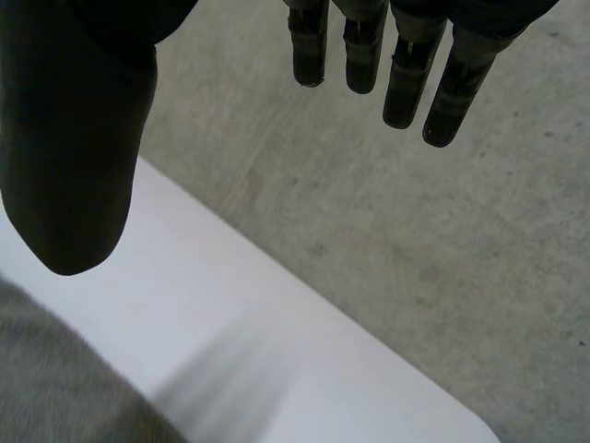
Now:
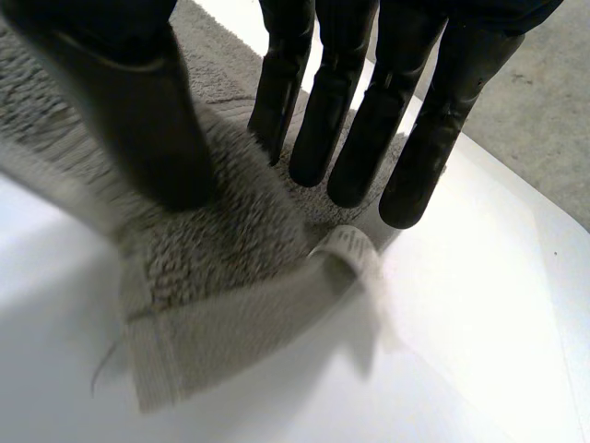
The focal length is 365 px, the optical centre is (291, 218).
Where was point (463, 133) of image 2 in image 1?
[382, 343]
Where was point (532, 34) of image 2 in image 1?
[426, 271]
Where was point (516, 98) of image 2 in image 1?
[422, 317]
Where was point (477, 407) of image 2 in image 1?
out of view
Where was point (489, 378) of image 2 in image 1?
out of view
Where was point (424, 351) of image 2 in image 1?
out of view
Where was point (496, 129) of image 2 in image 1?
[409, 341]
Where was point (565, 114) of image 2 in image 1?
[461, 333]
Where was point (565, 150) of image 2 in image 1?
[466, 362]
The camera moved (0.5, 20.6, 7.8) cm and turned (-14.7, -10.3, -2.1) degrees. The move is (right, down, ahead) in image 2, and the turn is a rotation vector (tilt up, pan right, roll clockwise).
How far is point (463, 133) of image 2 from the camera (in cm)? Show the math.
In image 1: (382, 343)
Lens distortion: small
Without the rotation = (382, 343) rotated by (14.7, 10.3, 2.1) degrees = (446, 253)
Shift in y = 253 - 133 = 120 px
Pixels from centre = 253 - 218 = 35 px
Depth = (focal length * move down - pixels from centre * move ahead) / shift = (365 * 20.6 - 35 * 7.8) / 120 = (7519 - 273) / 120 = 7246 / 120 = 60.4 cm
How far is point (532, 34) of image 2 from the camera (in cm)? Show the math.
In image 1: (426, 271)
Lens distortion: small
Without the rotation = (426, 271) rotated by (14.7, 10.3, 2.1) degrees = (505, 184)
Shift in y = 184 - 34 = 150 px
Pixels from centre = 184 - 218 = -34 px
Depth = (focal length * move down - pixels from centre * move ahead) / shift = (365 * 20.6 - (-34) * 7.8) / 150 = (7519 - (-265.2)) / 150 = 7784.2 / 150 = 51.9 cm
